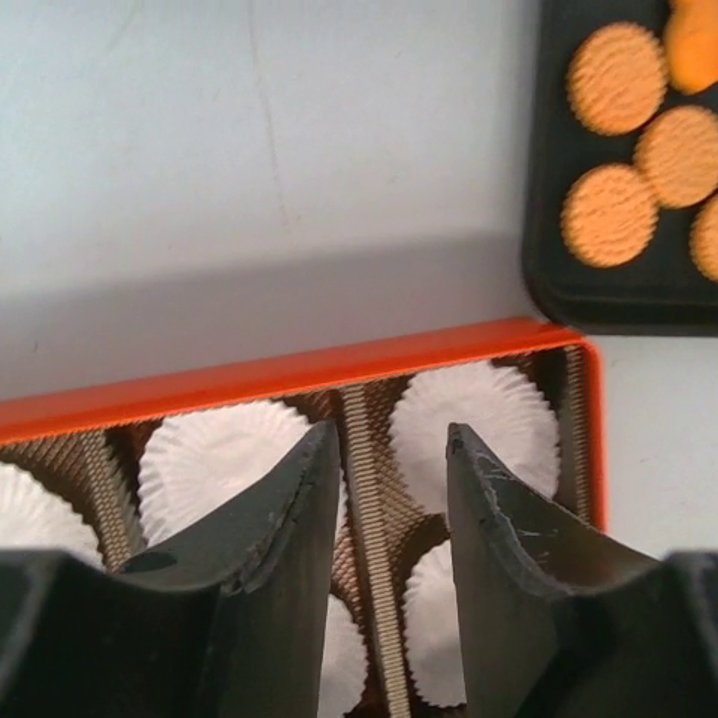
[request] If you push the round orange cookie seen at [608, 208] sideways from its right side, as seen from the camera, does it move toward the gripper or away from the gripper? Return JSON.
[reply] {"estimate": "toward the gripper"}
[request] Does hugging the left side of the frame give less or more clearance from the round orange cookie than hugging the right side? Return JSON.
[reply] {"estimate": "more"}
